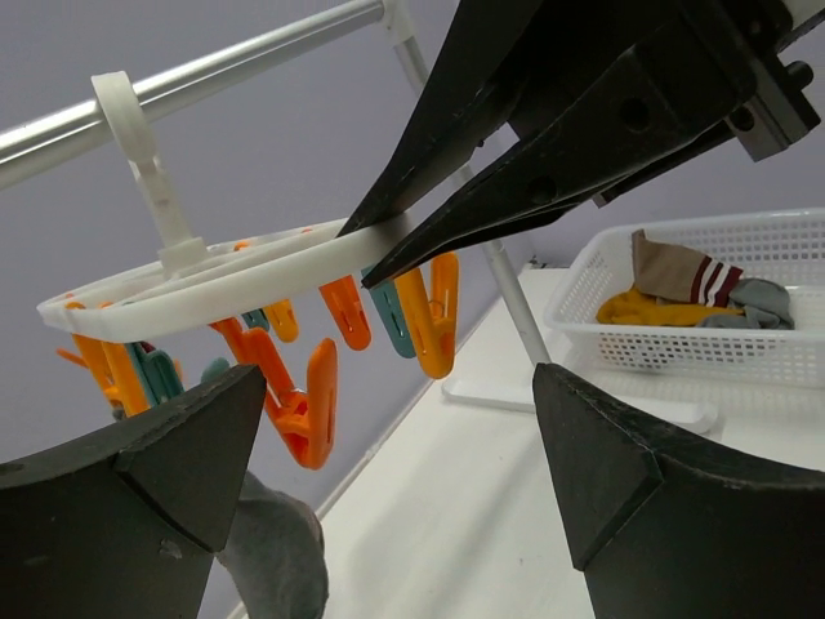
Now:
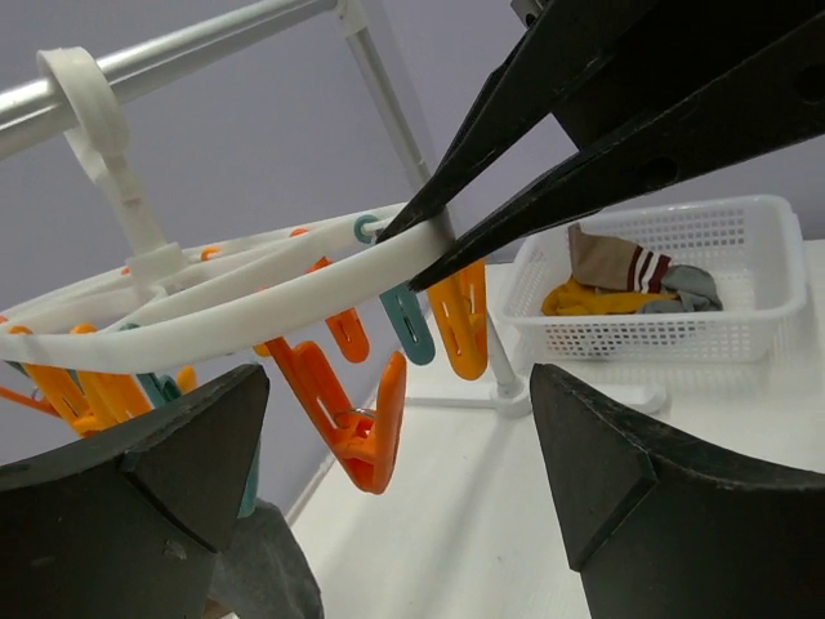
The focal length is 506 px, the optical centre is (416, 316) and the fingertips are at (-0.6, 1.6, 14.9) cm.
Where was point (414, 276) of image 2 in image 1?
[365, 274]
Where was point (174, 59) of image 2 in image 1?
[210, 77]
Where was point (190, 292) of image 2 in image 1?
[187, 279]
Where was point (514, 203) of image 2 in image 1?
[436, 213]
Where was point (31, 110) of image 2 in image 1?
[81, 124]
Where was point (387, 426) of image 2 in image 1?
[318, 403]
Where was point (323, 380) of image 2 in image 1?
[269, 363]
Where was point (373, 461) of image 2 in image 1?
[308, 435]
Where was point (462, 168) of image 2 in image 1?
[392, 182]
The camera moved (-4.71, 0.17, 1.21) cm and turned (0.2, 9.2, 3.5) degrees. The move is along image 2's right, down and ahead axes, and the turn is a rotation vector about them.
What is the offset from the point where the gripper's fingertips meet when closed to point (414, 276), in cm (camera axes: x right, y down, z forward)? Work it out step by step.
In image 1: (365, 274)
Lens distortion: small
With the camera's turn undone = (365, 274) rotated by (-0.2, -9.2, -3.5) degrees = (278, 280)
Shift in x = 278 − 414 = -136 px
Pixels from centre = 278 − 416 = -138 px
Depth = (focal length × move right − pixels from centre × move ahead) ÷ shift = (506 × (-4.71) − (-138) × 1.21) ÷ (-136) = (-2383.26 − (-166.98)) ÷ (-136) = -2216.28 ÷ (-136) = 16.3 cm
Right of the camera = (x − centre x) × depth ÷ focal length = (414 − 416) × 16.3 ÷ 506 = -0.1 cm
Down from the camera = (y − centre y) × depth ÷ focal length = (276 − 316) × 16.3 ÷ 506 = -1.3 cm
Offset = (right, down, depth) − fingertips = (-0.1, -1.3, 16.3) − (-0.6, 1.6, 14.9) = (0.5, -2.9, 1.4) cm
Between the fingers? no
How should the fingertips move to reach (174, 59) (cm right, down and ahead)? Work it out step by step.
In image 1: (210, 77)
Lens distortion: small
With the camera's turn undone = (210, 77) rotated by (-0.2, -9.2, -3.5) degrees = (92, 75)
Shift in x = 92 − 174 = -82 px
Pixels from centre = 92 − 416 = -324 px
Depth = (focal length × move right − pixels from centre × move ahead) ÷ shift = (506 × (-4.71) − (-324) × 1.21) ÷ (-82) = (-2383.26 − (-392.04)) ÷ (-82) = -1991.22 ÷ (-82) = 24.3 cm
Right of the camera ≈ -11.8 cm
Down from the camera ≈ -12.5 cm
Offset = (right, down, depth) − fingertips = (-11.8, -12.5, 24.3) − (-0.6, 1.6, 14.9) = (-11.2, -14.1, 9.4) cm
Between the fingers? no
